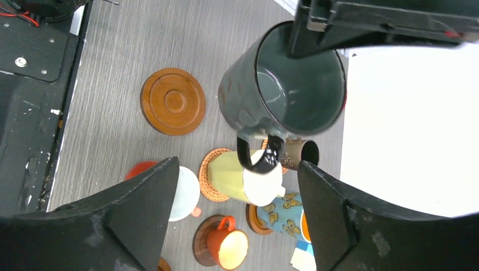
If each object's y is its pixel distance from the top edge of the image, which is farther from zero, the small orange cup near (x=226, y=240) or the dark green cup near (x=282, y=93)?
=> The small orange cup.
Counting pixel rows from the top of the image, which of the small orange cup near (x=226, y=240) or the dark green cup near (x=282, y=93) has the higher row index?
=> The small orange cup.
